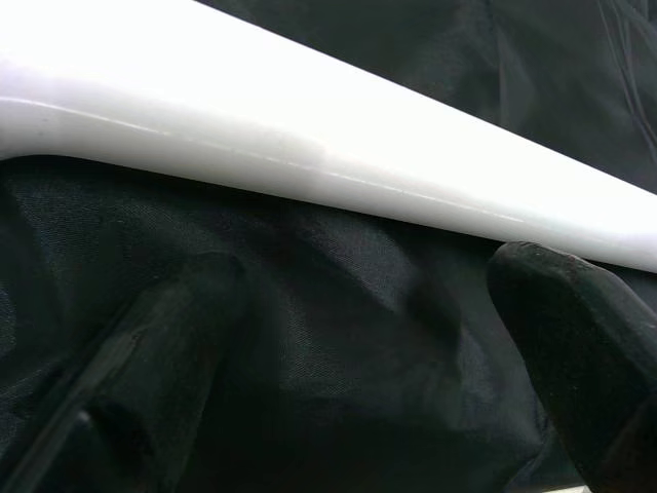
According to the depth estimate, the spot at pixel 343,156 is 0.09 m from the camera.
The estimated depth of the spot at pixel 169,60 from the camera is 0.07 m.
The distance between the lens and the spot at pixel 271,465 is 0.09 m.
